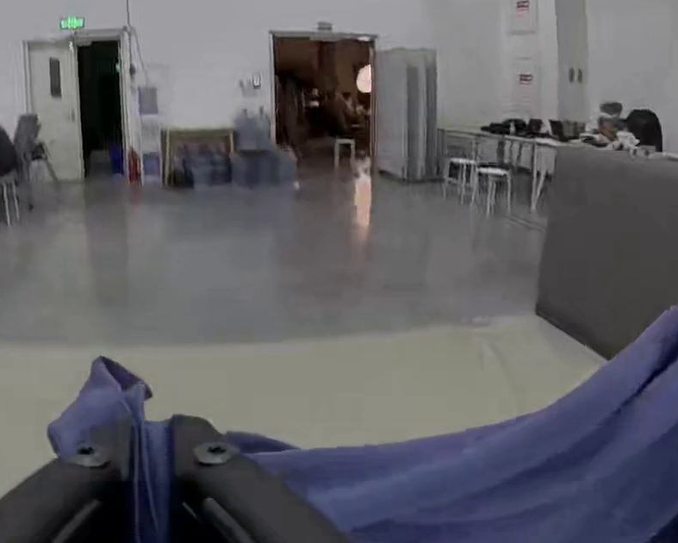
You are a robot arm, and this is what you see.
[request] From the camera's point of view, is the spot at (222, 393) more than 1.7 m away? Reply YES or NO.
[reply] NO.
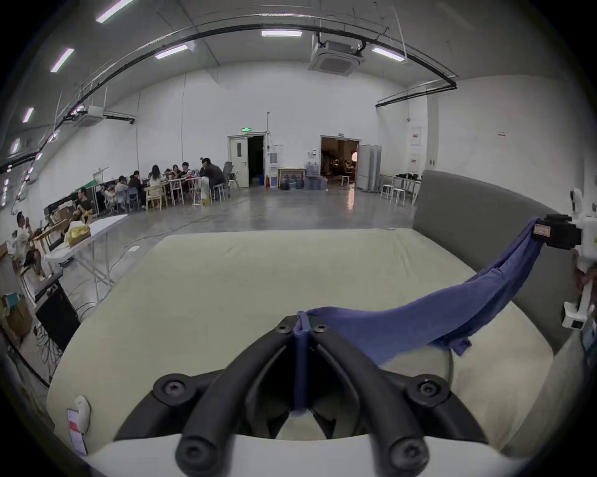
[request] From the camera's point of view, is the spot at (313, 95) more than 7.5 m away? Reply YES or NO.
[reply] NO.
